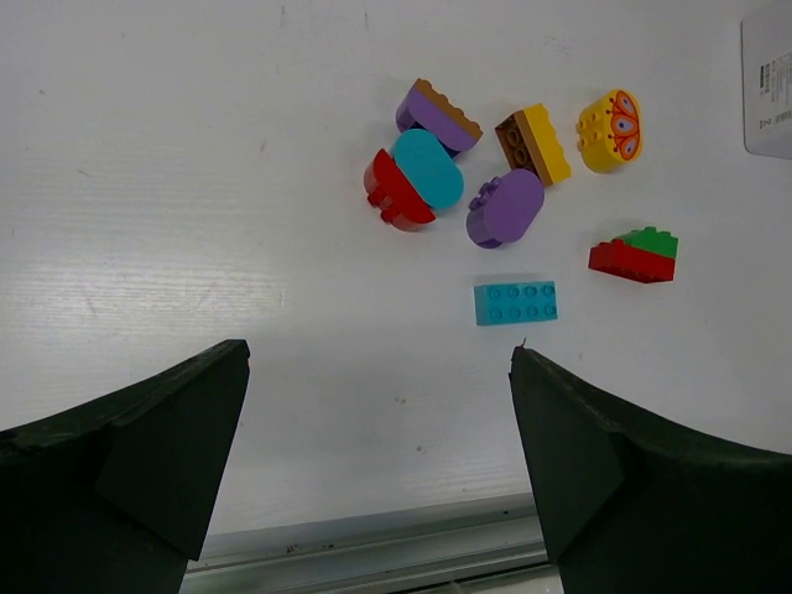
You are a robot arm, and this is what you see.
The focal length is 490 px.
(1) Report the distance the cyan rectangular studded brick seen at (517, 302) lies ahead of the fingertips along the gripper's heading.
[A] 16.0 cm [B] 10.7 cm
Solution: [A]
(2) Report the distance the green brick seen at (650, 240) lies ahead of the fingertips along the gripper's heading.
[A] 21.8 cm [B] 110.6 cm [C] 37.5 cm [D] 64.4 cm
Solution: [A]
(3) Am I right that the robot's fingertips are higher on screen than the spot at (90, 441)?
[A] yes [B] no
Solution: [A]
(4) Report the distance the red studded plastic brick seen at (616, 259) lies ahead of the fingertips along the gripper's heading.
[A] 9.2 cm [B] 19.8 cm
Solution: [B]
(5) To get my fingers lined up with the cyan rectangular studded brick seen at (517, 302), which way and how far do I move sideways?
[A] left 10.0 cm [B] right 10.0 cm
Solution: [B]
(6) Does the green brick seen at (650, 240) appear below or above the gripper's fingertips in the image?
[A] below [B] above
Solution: [B]
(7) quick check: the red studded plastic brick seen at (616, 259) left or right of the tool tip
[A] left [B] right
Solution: [B]
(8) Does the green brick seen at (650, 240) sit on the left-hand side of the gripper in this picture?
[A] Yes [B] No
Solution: [B]
